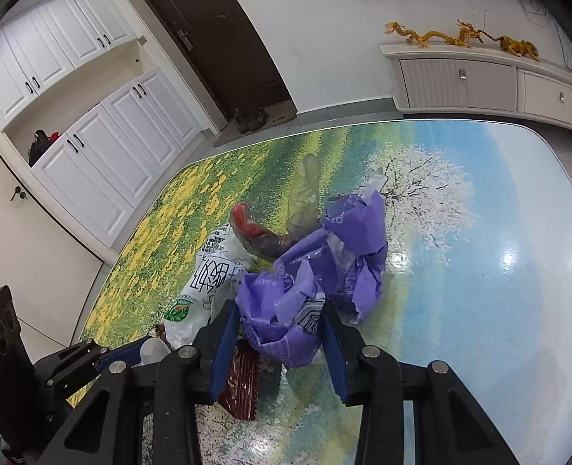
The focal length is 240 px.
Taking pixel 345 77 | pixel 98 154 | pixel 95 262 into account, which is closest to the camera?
pixel 345 77

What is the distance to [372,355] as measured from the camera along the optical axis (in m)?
0.07

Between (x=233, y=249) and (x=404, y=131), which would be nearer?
(x=233, y=249)

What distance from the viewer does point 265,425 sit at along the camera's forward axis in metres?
0.10

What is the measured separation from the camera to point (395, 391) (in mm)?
54

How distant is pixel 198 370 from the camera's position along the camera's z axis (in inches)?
2.62

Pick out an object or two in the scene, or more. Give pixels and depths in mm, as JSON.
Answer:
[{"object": "dark door", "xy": [220, 49], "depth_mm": 1586}, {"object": "crumpled purple bag", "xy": [290, 306], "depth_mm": 98}]

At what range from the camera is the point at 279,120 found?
1630mm

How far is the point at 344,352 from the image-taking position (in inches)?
2.97

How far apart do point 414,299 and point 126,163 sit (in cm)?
190.1

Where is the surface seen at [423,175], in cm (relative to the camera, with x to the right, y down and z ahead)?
(11.5, -4.9, 17.2)

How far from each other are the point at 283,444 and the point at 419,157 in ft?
0.79

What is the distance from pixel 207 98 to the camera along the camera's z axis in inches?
76.48

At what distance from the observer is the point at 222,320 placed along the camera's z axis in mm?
96

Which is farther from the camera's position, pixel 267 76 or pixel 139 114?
pixel 267 76

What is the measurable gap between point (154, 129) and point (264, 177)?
191.0 centimetres

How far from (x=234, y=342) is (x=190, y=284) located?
0.05 m

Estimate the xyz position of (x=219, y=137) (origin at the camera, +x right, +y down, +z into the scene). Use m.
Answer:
(-0.589, -0.860, 1.974)
